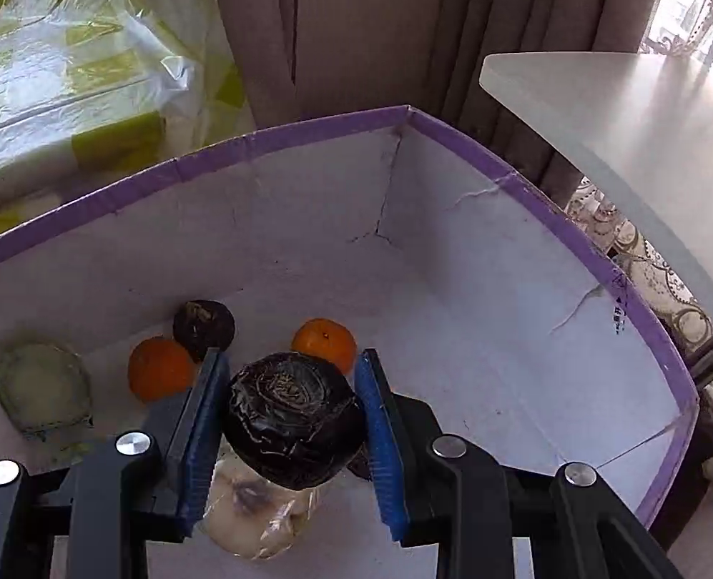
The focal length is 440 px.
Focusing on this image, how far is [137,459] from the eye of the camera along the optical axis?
70 millimetres

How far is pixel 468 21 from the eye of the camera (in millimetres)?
641

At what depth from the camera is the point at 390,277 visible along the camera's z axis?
12.56 inches

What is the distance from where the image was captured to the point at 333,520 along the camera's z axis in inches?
8.71

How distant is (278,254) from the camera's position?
0.974ft

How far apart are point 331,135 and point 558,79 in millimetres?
207

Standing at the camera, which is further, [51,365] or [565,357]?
[565,357]

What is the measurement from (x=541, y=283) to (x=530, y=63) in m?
0.196

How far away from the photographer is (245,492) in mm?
195

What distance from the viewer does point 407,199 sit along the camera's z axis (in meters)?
0.298

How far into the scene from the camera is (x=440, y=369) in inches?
11.13

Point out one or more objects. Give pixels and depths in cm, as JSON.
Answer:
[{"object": "dark wrinkled fruit", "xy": [289, 419], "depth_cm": 9.9}, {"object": "purple-rimmed box", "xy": [174, 169], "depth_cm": 20.2}]

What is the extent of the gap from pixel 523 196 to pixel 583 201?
0.742 metres

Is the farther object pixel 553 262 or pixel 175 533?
pixel 553 262

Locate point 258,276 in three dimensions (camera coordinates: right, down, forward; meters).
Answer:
(-0.067, -0.008, 0.300)

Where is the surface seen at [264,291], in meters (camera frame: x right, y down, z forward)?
(-0.063, 0.001, 0.299)

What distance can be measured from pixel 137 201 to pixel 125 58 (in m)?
0.162

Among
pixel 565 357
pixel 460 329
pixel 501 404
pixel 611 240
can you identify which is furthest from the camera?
pixel 611 240
